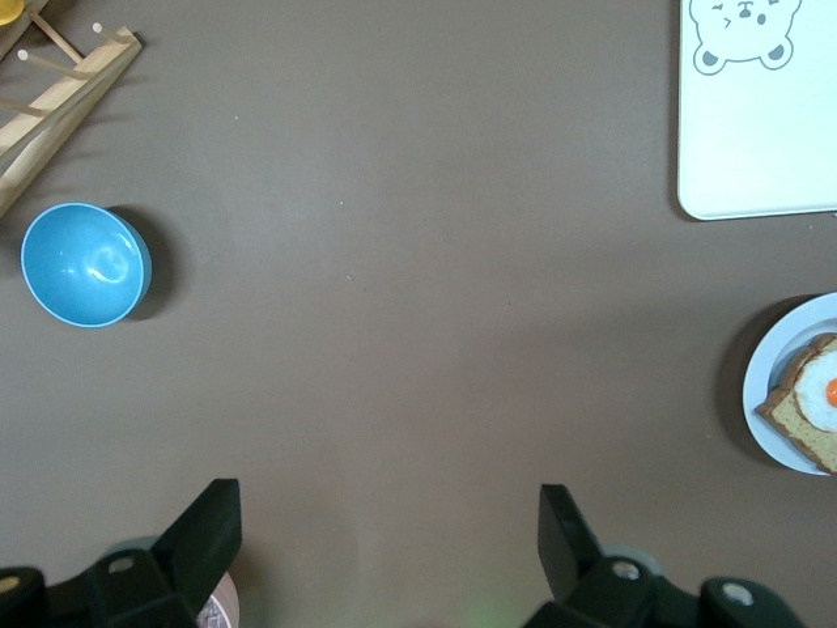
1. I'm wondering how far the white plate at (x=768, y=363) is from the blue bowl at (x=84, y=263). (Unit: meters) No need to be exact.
0.80 m
